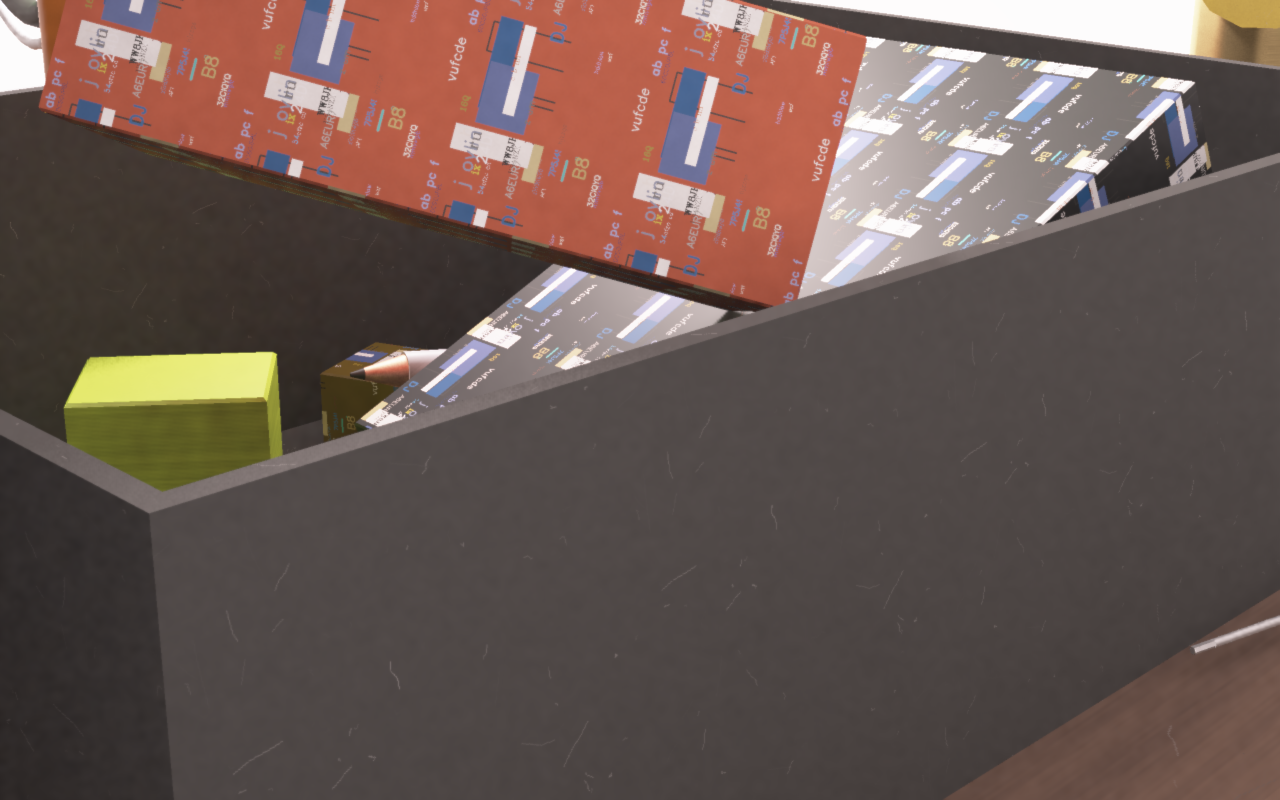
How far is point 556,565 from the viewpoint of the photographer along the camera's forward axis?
0.424 metres

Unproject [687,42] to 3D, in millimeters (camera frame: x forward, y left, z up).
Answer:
(529, -13, 100)

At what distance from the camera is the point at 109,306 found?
77.7 centimetres

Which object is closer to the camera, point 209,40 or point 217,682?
point 217,682

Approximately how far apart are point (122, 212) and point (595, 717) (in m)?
0.409

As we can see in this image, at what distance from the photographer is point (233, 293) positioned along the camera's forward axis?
818mm

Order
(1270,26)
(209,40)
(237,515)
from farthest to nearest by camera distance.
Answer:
(1270,26), (209,40), (237,515)

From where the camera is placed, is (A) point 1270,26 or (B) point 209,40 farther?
(A) point 1270,26

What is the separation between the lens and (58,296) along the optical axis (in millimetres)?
759

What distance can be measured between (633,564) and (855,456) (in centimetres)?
8.2

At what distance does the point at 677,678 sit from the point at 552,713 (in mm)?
42

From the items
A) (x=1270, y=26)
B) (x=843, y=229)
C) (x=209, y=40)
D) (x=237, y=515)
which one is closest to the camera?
(x=237, y=515)

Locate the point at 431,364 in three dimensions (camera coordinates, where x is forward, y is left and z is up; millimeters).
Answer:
(733, 81, 14)

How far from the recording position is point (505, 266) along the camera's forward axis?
3.045ft

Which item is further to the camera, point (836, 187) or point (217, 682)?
point (836, 187)

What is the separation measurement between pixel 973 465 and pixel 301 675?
9.08 inches

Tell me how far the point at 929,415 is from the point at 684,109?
0.109 m

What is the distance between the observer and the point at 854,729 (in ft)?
1.732

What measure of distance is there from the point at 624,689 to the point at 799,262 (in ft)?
0.473

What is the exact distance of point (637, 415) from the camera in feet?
1.415

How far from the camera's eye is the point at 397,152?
0.525 metres

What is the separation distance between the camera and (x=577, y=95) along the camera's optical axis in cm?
52.8

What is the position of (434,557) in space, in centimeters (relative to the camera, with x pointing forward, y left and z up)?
(39.7, 4.3, -3.3)
